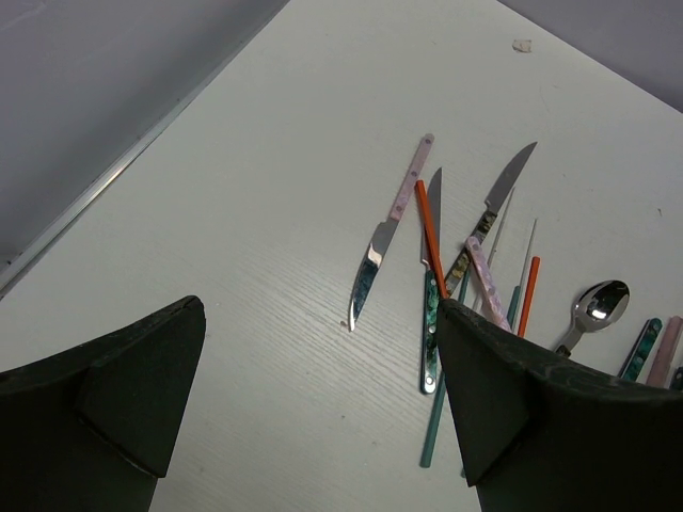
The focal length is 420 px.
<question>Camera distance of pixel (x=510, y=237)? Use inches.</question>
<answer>17.4 inches</answer>
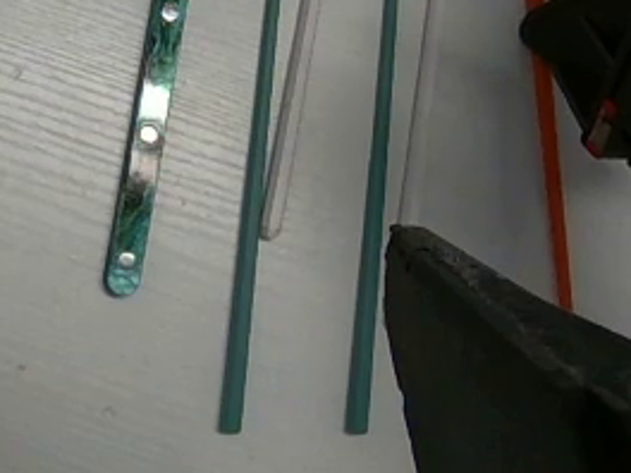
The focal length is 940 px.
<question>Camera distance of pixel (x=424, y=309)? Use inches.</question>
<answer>5.2 inches</answer>
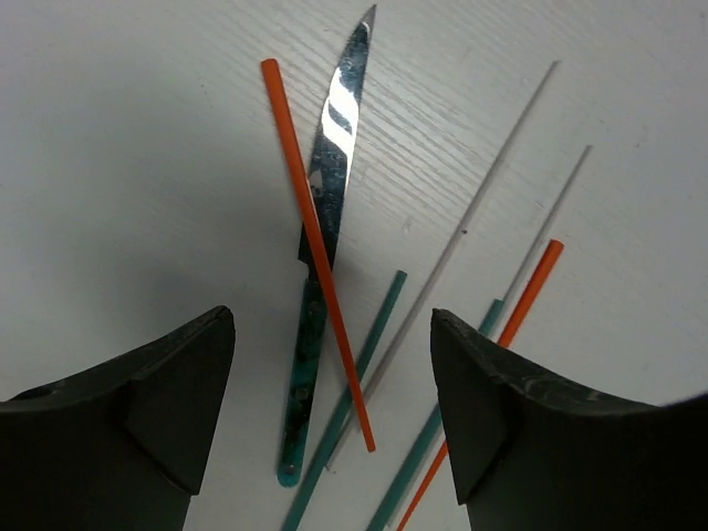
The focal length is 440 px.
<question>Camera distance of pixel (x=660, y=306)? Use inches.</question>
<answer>9.3 inches</answer>
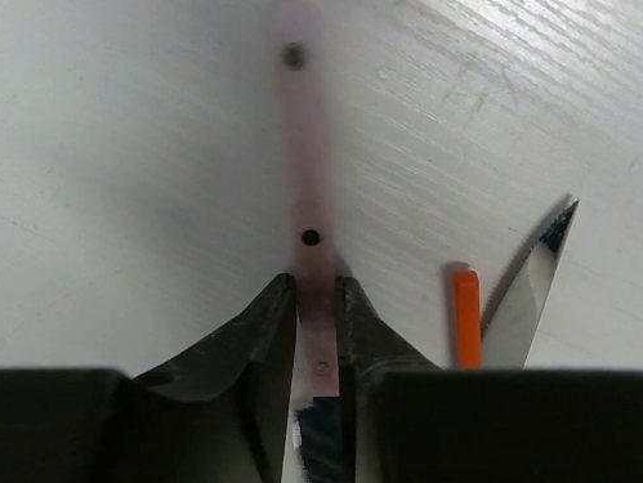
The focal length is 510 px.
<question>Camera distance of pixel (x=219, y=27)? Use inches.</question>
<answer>4.6 inches</answer>
